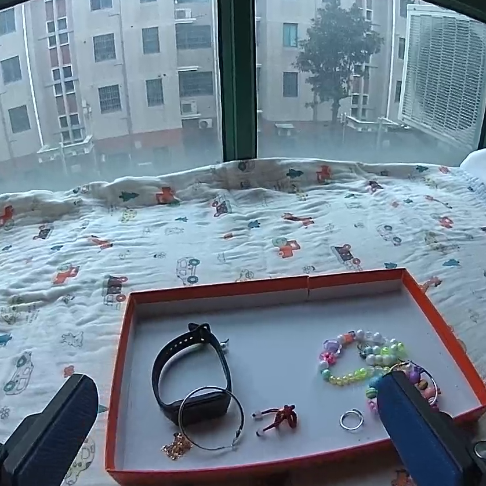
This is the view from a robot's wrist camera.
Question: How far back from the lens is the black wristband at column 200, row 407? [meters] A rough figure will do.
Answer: About 0.26 m

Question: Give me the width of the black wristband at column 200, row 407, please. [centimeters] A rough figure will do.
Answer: About 7 cm

